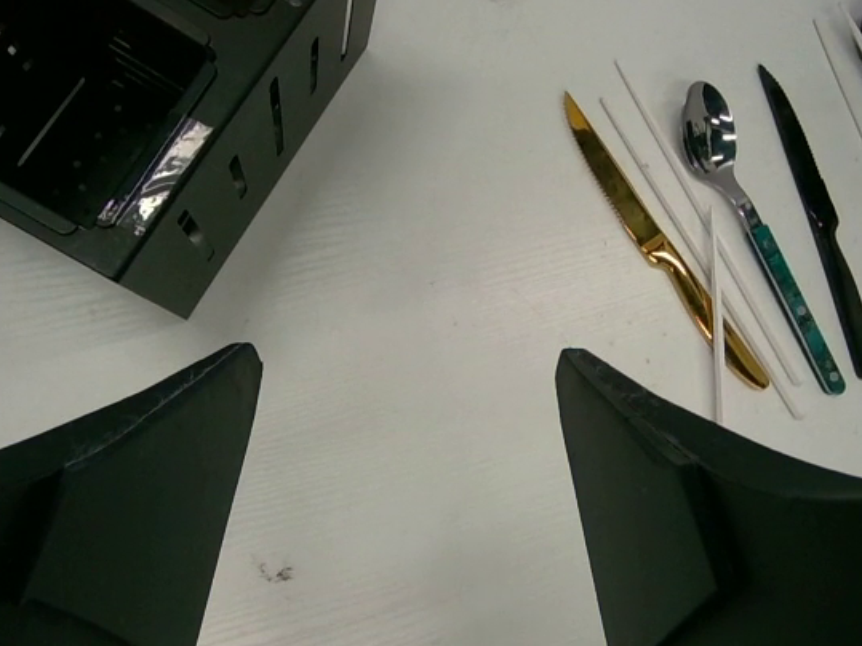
Question: How much space is there between your fingertips and the black bin at (x=85, y=71)?
Answer: ~243 mm

Question: Compute the distance from the fingertips to the gold knife at (x=661, y=239).
Answer: ~275 mm

